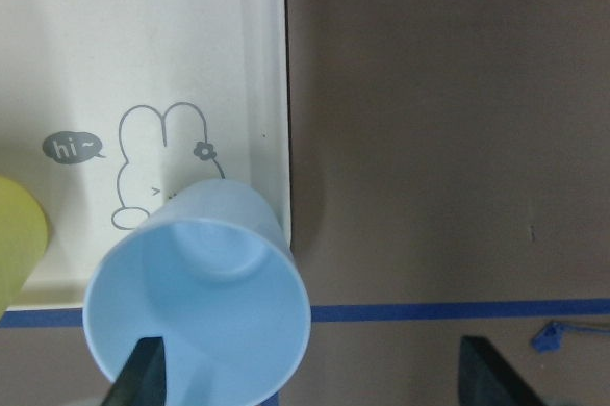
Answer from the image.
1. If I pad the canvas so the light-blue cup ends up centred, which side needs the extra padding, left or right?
Left.
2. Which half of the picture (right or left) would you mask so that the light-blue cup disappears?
Left.
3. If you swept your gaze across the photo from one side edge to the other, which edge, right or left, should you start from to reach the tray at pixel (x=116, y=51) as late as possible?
Right.
